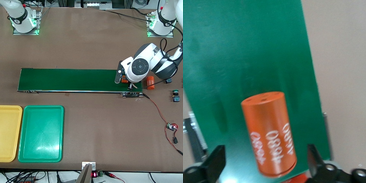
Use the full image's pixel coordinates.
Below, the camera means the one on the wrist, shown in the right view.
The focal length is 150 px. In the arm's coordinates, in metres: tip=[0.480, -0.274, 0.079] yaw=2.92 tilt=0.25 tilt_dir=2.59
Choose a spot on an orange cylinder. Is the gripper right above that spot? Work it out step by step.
Orange cylinder: at (269, 133)
Where the gripper would land: (267, 148)
Error right in the image ≈ -0.001 m
Error up in the image ≈ 0.026 m
Image right, in the arm's axes = (cos(yaw), sin(yaw)) = (cos(2.92), sin(2.92)) = (-0.976, 0.220)
Image up, in the arm's axes = (-sin(yaw), cos(yaw)) = (-0.220, -0.976)
Move = error right · image right + error up · image up = -0.001 · (-0.976, 0.220) + 0.026 · (-0.220, -0.976) = (-0.005, -0.026) m
New position = tip + move = (0.480, -0.274) + (-0.005, -0.026) = (0.475, -0.300) m
Length of the move = √((-0.005)² + (-0.026)²) = 0.026 m
Lined up (within 0.02 m)? 0.026 ≥ 0.02, so no
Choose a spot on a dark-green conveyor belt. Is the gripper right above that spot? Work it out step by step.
Dark-green conveyor belt: at (248, 56)
Where the gripper would land: (267, 148)
Error right in the image ≈ -0.014 m
Error up in the image ≈ 0.100 m
Image right, in the arm's axes = (cos(yaw), sin(yaw)) = (cos(2.92), sin(2.92)) = (-0.976, 0.220)
Image up, in the arm's axes = (-sin(yaw), cos(yaw)) = (-0.220, -0.976)
Move = error right · image right + error up · image up = -0.014 · (-0.976, 0.220) + 0.100 · (-0.220, -0.976) = (-0.008, -0.101) m
New position = tip + move = (0.480, -0.274) + (-0.008, -0.101) = (0.472, -0.375) m
Length of the move = √((-0.008)² + (-0.101)²) = 0.101 m
Lined up (within 0.02 m)? 0.101 ≥ 0.02, so no
